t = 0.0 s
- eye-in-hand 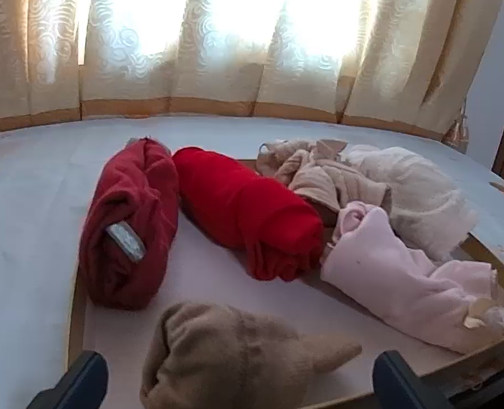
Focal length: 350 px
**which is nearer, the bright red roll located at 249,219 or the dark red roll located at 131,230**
the dark red roll

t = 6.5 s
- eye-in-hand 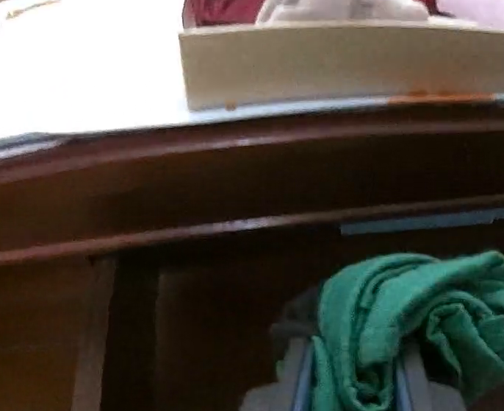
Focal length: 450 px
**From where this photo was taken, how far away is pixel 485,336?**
100 mm

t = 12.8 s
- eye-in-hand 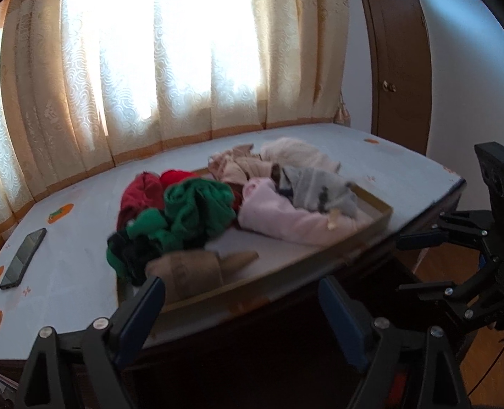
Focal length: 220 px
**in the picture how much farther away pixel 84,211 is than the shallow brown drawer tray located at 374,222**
133 mm

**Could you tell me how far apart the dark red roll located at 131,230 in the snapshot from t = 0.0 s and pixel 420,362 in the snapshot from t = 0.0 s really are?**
173 mm

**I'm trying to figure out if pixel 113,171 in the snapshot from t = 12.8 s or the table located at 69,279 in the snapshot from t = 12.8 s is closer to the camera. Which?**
the table located at 69,279 in the snapshot from t = 12.8 s

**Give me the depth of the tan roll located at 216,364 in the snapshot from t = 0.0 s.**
106 mm

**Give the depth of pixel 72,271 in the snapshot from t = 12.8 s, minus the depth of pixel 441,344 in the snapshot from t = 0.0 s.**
32 mm

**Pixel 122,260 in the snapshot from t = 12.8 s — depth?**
156 mm

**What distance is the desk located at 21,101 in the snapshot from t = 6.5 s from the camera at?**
193 mm

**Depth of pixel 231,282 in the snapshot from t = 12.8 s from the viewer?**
175 mm

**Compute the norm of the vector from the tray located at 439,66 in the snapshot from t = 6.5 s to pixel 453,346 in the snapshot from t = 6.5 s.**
108 mm

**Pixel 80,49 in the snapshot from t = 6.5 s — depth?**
251 mm

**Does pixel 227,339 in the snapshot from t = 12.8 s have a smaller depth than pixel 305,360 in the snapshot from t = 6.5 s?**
nope

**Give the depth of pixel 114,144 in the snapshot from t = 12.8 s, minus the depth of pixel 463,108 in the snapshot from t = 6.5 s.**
355 mm

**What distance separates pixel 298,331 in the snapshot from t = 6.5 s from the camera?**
116 mm

